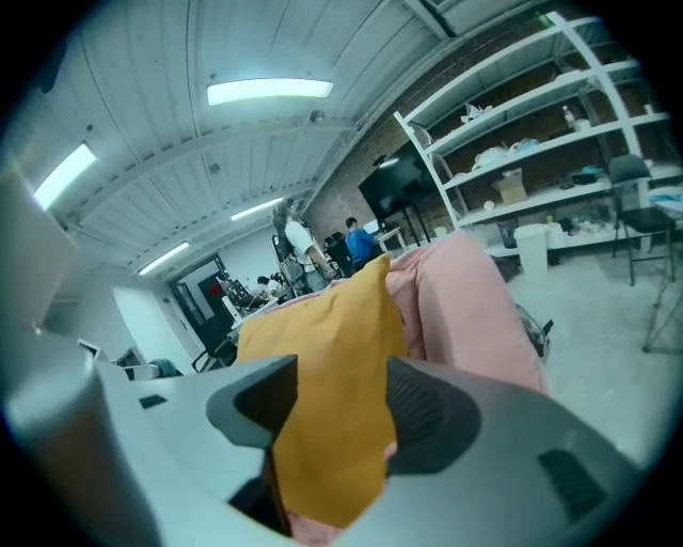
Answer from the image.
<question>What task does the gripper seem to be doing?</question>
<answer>Picking up or handling a soft yellow item</answer>
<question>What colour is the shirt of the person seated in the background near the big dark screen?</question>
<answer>Blue</answer>
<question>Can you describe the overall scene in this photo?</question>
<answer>A gripper reaches toward soft yellow and pink items in the foreground of a workshop-like room. Behind them are a few people, some at desks, along with a large dark screen and white shelves holding assorted items. Bright light panels hang from a pale ceiling.</answer>
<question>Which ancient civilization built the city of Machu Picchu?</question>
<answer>The Inca civilization built Machu Picchu.</answer>
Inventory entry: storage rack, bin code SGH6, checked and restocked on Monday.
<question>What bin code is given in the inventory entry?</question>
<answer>SGH6</answer>
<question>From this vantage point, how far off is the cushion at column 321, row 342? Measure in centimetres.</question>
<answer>Approx. 19.5 centimeters</answer>
